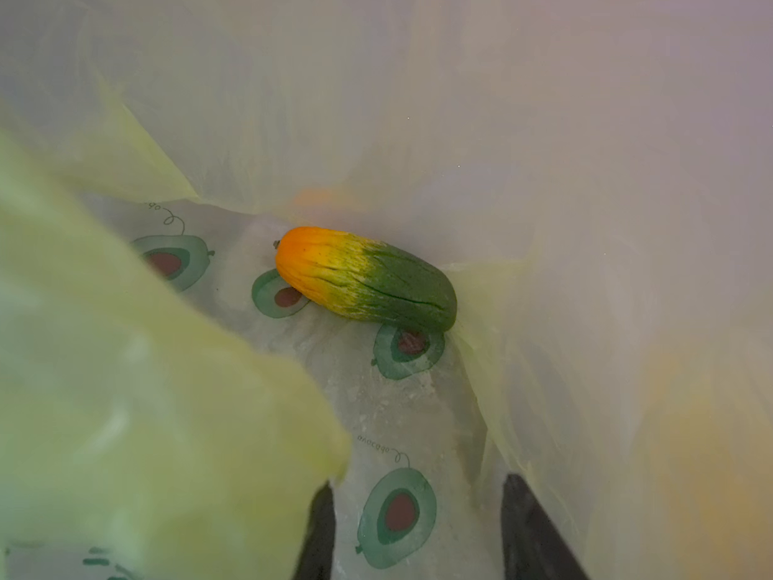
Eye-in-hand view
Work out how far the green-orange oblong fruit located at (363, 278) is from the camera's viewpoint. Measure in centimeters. The camera is 25.2 centimeters from the green-orange oblong fruit located at (363, 278).
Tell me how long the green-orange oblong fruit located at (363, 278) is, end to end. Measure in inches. About 4.6 inches.
